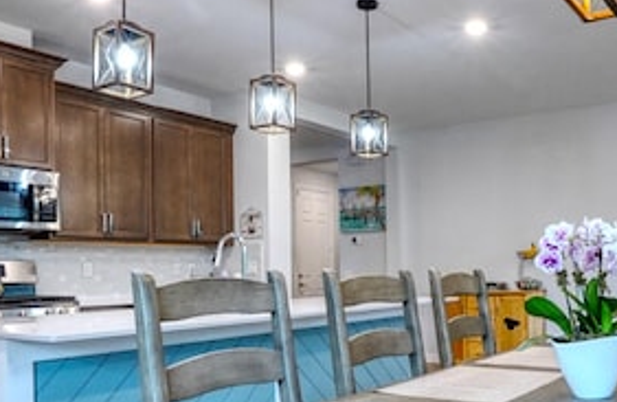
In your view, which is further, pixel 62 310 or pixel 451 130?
pixel 451 130

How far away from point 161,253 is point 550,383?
15.0 feet

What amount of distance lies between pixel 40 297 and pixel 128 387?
97.6 inches

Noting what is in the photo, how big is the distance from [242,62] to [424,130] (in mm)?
2906

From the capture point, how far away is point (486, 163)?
278 inches

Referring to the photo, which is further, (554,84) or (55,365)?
(554,84)

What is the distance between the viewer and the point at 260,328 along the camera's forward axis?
2.71 m

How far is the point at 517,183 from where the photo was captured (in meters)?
6.80

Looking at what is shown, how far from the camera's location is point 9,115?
14.7 feet

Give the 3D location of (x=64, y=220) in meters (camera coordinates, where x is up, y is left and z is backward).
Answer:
(-0.17, 1.60, -4.88)

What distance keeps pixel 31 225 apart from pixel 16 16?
1.25 metres

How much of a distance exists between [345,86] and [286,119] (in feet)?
8.44

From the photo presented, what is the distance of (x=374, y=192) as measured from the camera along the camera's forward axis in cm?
786

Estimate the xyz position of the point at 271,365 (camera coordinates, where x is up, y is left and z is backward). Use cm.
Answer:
(-38, 8, -152)

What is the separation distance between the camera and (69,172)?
494 centimetres

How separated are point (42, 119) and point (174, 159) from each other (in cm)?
113

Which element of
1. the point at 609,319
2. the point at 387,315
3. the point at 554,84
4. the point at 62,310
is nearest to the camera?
the point at 609,319

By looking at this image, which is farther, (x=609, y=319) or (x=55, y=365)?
(x=55, y=365)

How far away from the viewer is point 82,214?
499 cm

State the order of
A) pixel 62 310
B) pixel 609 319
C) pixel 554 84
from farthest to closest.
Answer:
pixel 554 84 → pixel 62 310 → pixel 609 319

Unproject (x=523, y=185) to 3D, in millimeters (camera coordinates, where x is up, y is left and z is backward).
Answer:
(163, -2264, -6750)

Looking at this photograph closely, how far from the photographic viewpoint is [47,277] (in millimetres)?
5061

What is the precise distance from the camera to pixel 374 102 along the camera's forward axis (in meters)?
6.38
